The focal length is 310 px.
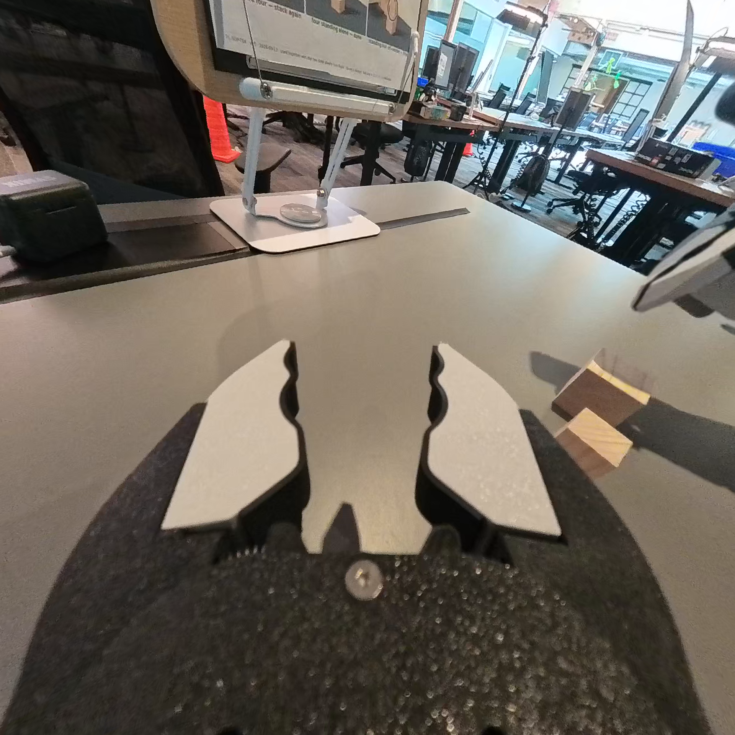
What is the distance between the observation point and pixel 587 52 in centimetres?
477.9

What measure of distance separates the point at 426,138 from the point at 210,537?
275.6 cm

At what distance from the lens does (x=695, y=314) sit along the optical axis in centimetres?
26.6

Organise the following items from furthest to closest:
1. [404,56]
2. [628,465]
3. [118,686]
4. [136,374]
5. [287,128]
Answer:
[287,128]
[404,56]
[628,465]
[136,374]
[118,686]

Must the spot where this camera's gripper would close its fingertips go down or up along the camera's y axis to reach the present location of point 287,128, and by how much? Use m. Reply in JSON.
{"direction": "up", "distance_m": 3.064}

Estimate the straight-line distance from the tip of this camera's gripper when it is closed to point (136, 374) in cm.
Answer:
19.6

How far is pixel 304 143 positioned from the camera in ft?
12.053

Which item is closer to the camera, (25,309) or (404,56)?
(25,309)

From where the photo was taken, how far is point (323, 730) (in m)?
0.036

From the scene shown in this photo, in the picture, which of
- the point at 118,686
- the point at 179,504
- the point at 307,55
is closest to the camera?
the point at 118,686

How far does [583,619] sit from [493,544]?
17 mm

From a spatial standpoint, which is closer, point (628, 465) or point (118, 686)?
point (118, 686)

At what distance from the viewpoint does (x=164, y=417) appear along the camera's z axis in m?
0.214

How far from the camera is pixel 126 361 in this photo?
0.239 meters

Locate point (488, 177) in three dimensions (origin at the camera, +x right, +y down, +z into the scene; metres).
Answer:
(1.478, -2.323, 3.762)

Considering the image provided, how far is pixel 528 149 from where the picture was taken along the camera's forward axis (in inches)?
180.41

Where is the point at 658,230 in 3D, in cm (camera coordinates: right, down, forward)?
(176.1, -83.0, 186.5)

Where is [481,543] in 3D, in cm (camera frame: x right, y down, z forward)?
(2.4, 3.7, 6.5)

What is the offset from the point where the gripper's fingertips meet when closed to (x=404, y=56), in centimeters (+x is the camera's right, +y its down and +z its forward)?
(4.9, -39.5, 25.7)

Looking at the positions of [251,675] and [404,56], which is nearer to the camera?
[251,675]

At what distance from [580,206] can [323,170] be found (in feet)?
12.274

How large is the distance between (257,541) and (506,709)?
50mm

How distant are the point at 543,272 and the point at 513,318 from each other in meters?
0.204

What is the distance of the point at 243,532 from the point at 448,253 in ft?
1.725

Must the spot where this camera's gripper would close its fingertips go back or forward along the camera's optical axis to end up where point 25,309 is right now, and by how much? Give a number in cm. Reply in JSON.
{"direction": "forward", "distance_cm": 10.8}

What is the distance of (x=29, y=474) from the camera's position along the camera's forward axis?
17.4 centimetres

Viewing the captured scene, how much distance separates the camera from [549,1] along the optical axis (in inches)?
172.33
